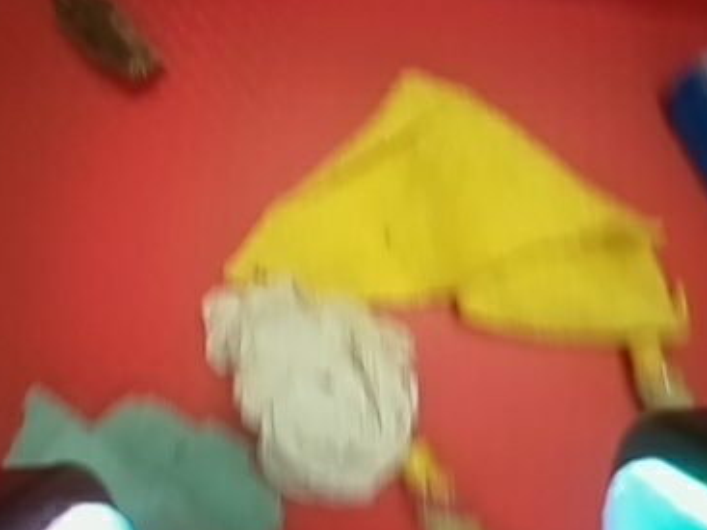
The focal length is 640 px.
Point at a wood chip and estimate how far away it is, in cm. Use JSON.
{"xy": [108, 33], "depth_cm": 25.8}
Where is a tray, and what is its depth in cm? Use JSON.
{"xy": [27, 263], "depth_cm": 25.5}
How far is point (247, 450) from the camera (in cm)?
24.3
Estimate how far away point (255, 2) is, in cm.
27.7
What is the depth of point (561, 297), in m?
0.254
